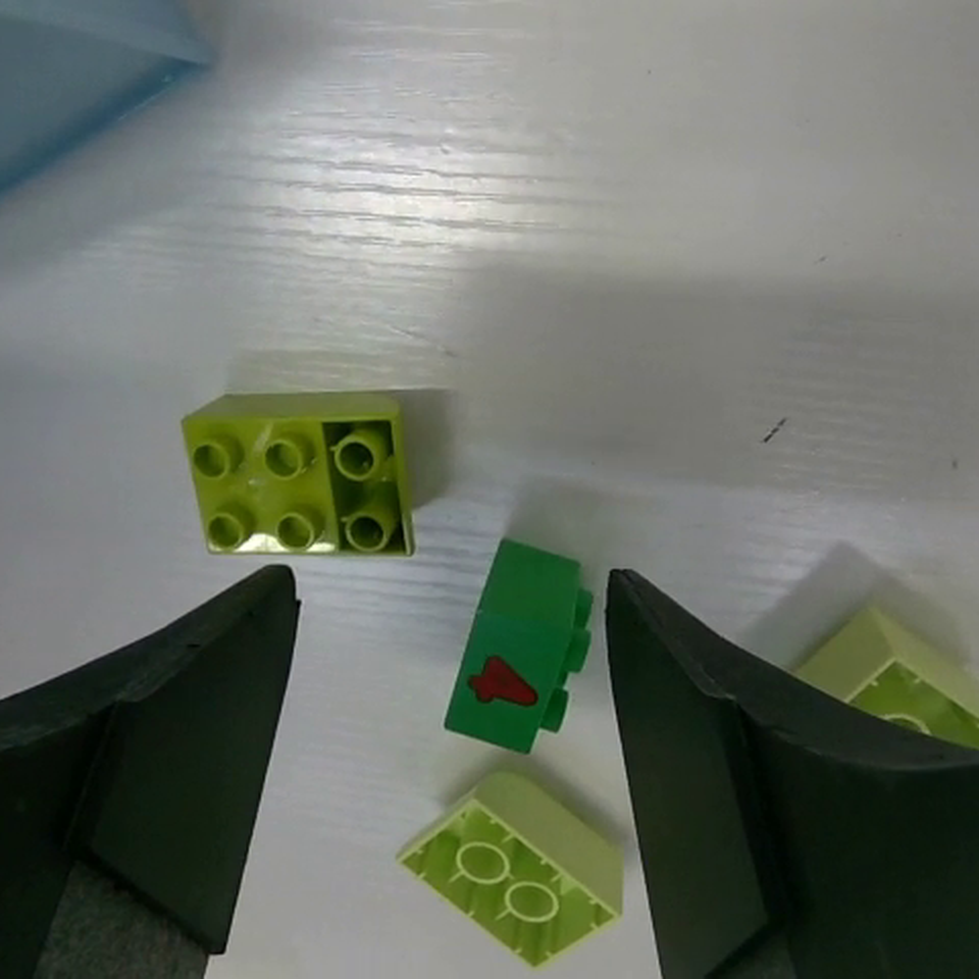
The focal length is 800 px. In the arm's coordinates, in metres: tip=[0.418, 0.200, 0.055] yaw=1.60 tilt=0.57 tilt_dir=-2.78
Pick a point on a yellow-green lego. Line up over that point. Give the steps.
Yellow-green lego: pixel (296, 476)
Where the gripper would land: (487, 515)
Error right in the picture ≈ -0.035 m
Error up in the picture ≈ 0.015 m
Picture right, in the arm's axes = (cos(yaw), sin(yaw)) = (cos(1.60), sin(1.60)) = (-0.029, 1.000)
Picture up, in the arm's axes = (-sin(yaw), cos(yaw)) = (-1.000, -0.029)
Move = error right · picture right + error up · picture up = -0.035 · (-0.029, 1.000) + 0.015 · (-1.000, -0.029) = (-0.014, -0.035) m
Goal = tip + move = (0.418, 0.200) + (-0.014, -0.035) = (0.404, 0.165) m
Distance to move = √((-0.014)² + (-0.035)²) = 0.038 m
Lined up before the move (within 0.02 m)? 0.038 ≥ 0.02, so no
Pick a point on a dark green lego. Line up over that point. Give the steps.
Dark green lego: pixel (514, 643)
Where the gripper would land: (487, 515)
Error right in the picture ≈ 0.012 m
Error up in the picture ≈ -0.014 m
Picture right, in the arm's axes = (cos(yaw), sin(yaw)) = (cos(1.60), sin(1.60)) = (-0.029, 1.000)
Picture up, in the arm's axes = (-sin(yaw), cos(yaw)) = (-1.000, -0.029)
Move = error right · picture right + error up · picture up = 0.012 · (-0.029, 1.000) + (-0.014) · (-1.000, -0.029) = (0.014, 0.012) m
Goal = tip + move = (0.418, 0.200) + (0.014, 0.012) = (0.432, 0.212) m
Distance to move = √(0.014² + 0.012²) = 0.018 m
Lined up before the move (within 0.02 m)? 0.018 < 0.02, so yes
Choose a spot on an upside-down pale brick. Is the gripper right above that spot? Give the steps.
Upside-down pale brick: pixel (514, 861)
Where the gripper would land: (487, 515)
Error right in the picture ≈ 0.011 m
Error up in the picture ≈ -0.082 m
Picture right, in the arm's axes = (cos(yaw), sin(yaw)) = (cos(1.60), sin(1.60)) = (-0.029, 1.000)
Picture up, in the arm's axes = (-sin(yaw), cos(yaw)) = (-1.000, -0.029)
Move = error right · picture right + error up · picture up = 0.011 · (-0.029, 1.000) + (-0.082) · (-1.000, -0.029) = (0.082, 0.013) m
Goal = tip + move = (0.418, 0.200) + (0.082, 0.013) = (0.500, 0.213) m
Distance to move = √(0.082² + 0.013²) = 0.083 m
Lined up (within 0.02 m)? 0.083 ≥ 0.02, so no
